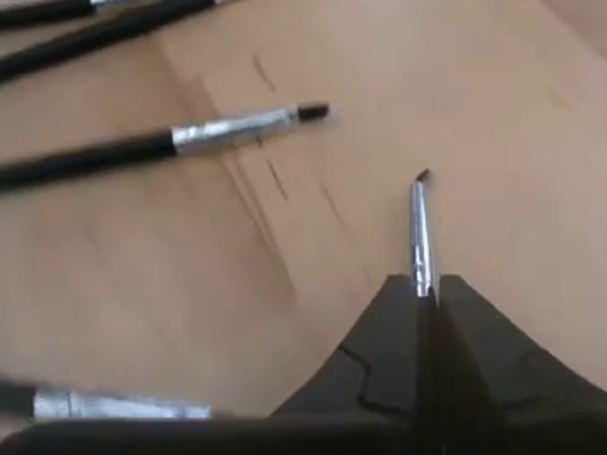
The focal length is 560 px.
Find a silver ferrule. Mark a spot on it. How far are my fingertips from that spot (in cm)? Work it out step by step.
Where the fingertips would meet: at (420, 304), depth ≈ 10.9 cm
Silver ferrule: at (57, 402), depth ≈ 9.4 cm
Forward = object depth − fingertip depth = 9.4 − 10.9 = -1.5 cm
Right of the fingertips ≈ -6.3 cm
Down from the fingertips ≈ 1.4 cm
Straight-line distance = √(forward² + right² + down²) = √((-1.5)² + (-6.3)² + 1.4²) = 6.6 cm
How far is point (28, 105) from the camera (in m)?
0.129
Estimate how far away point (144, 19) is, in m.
0.144
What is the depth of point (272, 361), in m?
0.101
